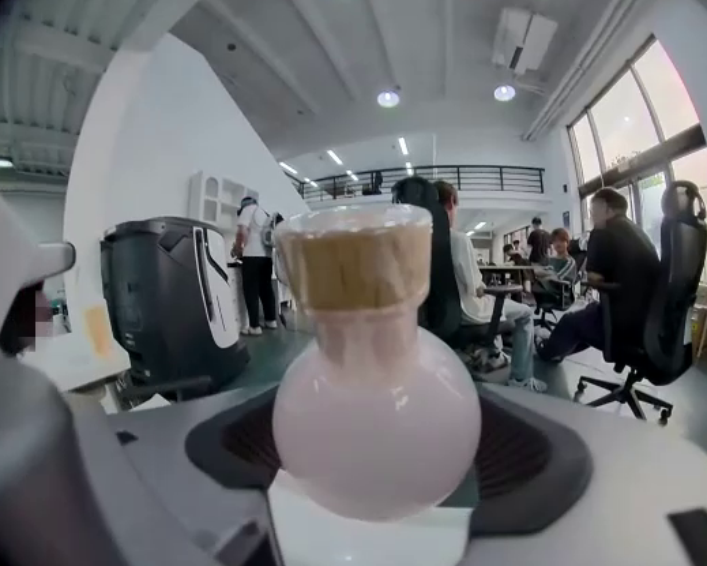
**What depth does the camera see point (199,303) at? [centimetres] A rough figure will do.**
roughly 106 cm

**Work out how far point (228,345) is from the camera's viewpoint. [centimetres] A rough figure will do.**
roughly 124 cm

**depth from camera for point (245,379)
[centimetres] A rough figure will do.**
roughly 126 cm

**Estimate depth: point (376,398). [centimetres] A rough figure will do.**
roughly 5 cm

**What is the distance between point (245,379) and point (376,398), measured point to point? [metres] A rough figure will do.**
roughly 1.56 m

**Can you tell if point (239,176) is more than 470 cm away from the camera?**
nope

